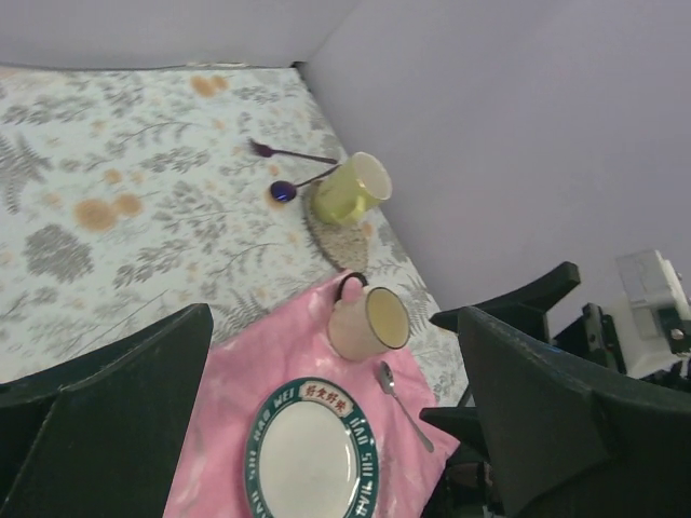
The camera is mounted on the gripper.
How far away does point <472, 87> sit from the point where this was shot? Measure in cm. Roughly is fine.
71 cm

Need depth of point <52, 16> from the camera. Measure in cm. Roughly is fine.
44 cm

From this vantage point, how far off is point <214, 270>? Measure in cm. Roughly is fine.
53 cm

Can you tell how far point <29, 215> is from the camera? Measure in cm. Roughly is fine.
41 cm

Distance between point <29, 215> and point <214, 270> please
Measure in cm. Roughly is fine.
20 cm

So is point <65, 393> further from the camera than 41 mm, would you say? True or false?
true

